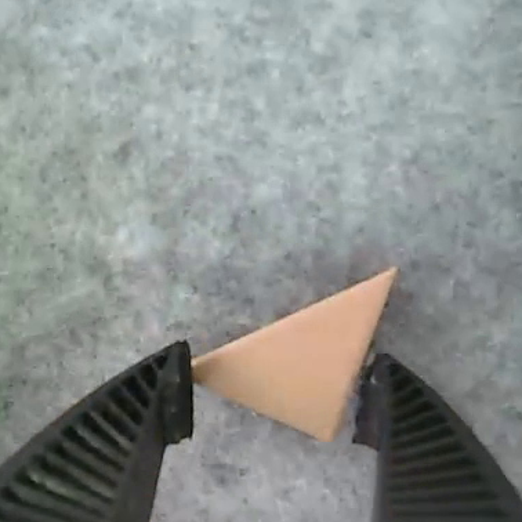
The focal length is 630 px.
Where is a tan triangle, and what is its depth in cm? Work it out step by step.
Position in the image: (294, 368)
Edge pixels: (291, 315), (340, 422)
Apparent span = √((340 - 291)² + (422 - 315)²) = 118 px
Real span ≈ 2.1 cm
Depth = focal length × real span / apparent span = 630 × 2.1 / 118 = 11.2 cm
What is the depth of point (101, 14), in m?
0.138
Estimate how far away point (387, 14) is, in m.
0.125
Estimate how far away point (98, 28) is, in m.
0.138
